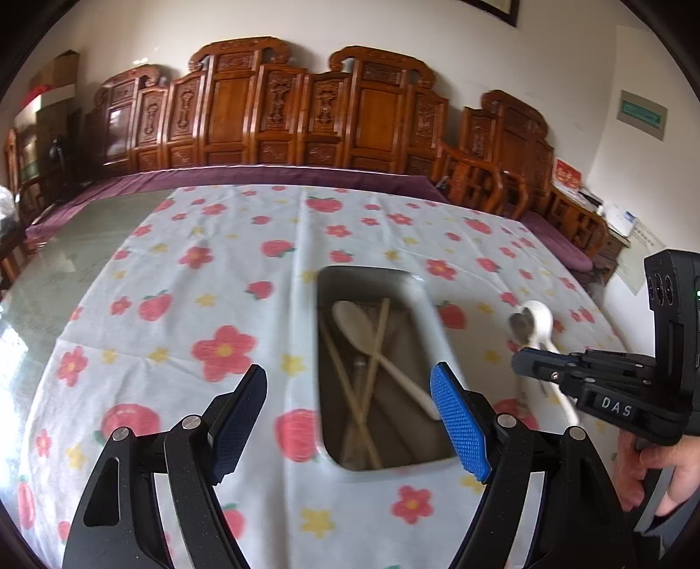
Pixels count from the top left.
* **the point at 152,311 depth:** 26.8 cm
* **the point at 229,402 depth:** 8.4 cm
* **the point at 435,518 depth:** 15.7 cm
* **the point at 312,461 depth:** 18.8 cm
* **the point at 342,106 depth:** 101.6 cm
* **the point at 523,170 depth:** 121.3 cm
